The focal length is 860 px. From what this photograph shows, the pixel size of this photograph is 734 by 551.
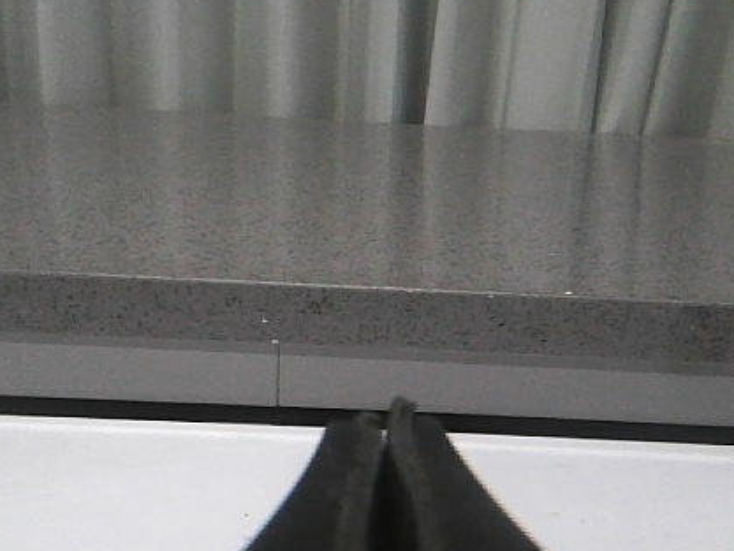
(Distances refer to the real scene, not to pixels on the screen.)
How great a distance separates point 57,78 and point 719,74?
2.849 ft

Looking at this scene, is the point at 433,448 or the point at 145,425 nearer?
the point at 433,448

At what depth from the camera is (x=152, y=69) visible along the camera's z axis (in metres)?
1.12

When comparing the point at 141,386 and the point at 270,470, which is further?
the point at 141,386

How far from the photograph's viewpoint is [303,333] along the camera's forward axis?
0.53 meters

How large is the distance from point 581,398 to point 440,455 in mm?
465

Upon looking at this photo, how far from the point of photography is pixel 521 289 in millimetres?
526

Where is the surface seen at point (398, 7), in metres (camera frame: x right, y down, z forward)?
(0.040, -0.334, 1.081)

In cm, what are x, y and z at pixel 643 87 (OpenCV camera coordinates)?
(35.4, -24.1, 110.5)

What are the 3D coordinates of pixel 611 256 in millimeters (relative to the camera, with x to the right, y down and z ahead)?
(169, -13, 594)

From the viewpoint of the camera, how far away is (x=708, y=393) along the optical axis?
543mm

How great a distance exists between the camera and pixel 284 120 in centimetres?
110.7

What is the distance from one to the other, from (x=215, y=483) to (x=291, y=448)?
2.21 inches

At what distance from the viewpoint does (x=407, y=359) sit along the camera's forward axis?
0.54m

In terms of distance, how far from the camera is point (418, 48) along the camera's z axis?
1.12 metres

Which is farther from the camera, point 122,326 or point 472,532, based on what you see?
point 122,326

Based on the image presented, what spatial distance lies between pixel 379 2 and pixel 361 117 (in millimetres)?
148

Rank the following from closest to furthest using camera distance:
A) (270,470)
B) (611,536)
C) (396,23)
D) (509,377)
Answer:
(611,536) < (270,470) < (509,377) < (396,23)

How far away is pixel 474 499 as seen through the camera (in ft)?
0.31

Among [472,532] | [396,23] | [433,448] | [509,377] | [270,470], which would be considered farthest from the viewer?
[396,23]

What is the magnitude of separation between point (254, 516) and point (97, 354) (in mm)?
161

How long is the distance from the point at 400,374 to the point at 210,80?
2.316 ft

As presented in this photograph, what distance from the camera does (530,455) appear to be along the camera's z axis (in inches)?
20.83
